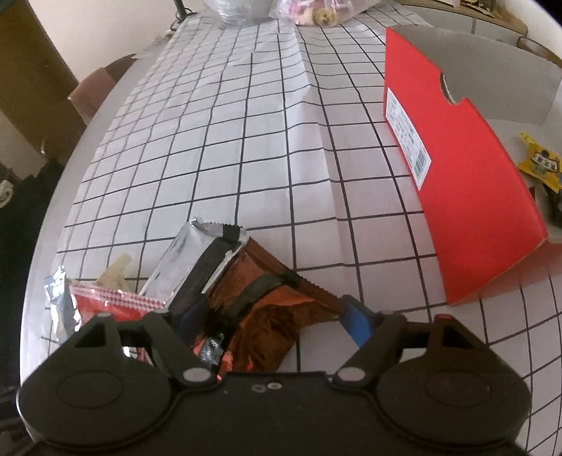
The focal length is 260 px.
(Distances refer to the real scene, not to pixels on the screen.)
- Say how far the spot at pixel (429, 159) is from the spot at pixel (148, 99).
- Close to 44.3 cm.
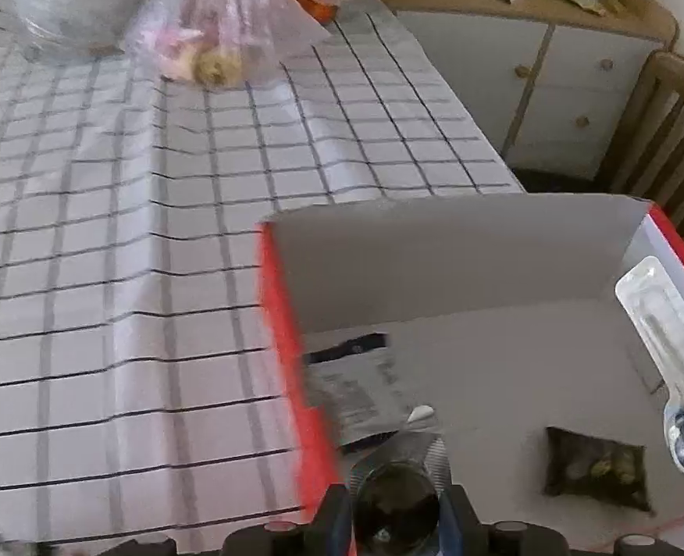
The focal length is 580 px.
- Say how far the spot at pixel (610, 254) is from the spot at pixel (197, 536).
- Close to 35.3 cm.
